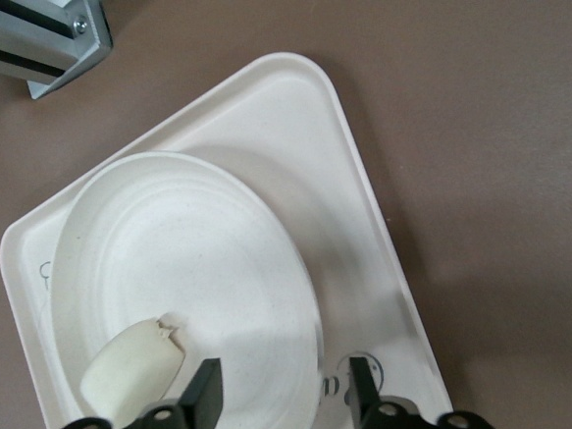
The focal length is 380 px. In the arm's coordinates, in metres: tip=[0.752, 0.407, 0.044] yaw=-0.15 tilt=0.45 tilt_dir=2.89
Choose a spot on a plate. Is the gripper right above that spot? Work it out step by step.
Plate: at (168, 240)
Where the gripper would land: (311, 353)
Gap right in the picture: about -0.101 m
Gap up in the picture: about 0.054 m
Picture right, in the arm's axes = (cos(yaw), sin(yaw)) = (cos(-0.15), sin(-0.15)) = (0.989, -0.149)
Picture up, in the arm's axes = (-sin(yaw), cos(yaw)) = (0.149, 0.989)
Move = gap right * picture right + gap up * picture up = -0.101 * (0.989, -0.149) + 0.054 * (0.149, 0.989) = (-0.092, 0.068) m
Target = tip + move = (0.752, 0.407) + (-0.092, 0.068) = (0.660, 0.475) m
Length of the move = sqrt((-0.092)^2 + 0.068^2) = 0.114 m
Lined up (within 0.02 m)? 0.114 >= 0.02, so no
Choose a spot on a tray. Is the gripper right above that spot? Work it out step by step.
Tray: at (271, 125)
Where the gripper would land: (311, 353)
Gap right in the picture: about -0.025 m
Gap up in the picture: about 0.116 m
Picture right, in the arm's axes = (cos(yaw), sin(yaw)) = (cos(-0.15), sin(-0.15)) = (0.989, -0.149)
Picture up, in the arm's axes = (-sin(yaw), cos(yaw)) = (0.149, 0.989)
Move = gap right * picture right + gap up * picture up = -0.025 * (0.989, -0.149) + 0.116 * (0.149, 0.989) = (-0.007, 0.118) m
Target = tip + move = (0.752, 0.407) + (-0.007, 0.118) = (0.745, 0.525) m
Length of the move = sqrt((-0.007)^2 + 0.118^2) = 0.118 m
Lined up (within 0.02 m)? 0.118 >= 0.02, so no
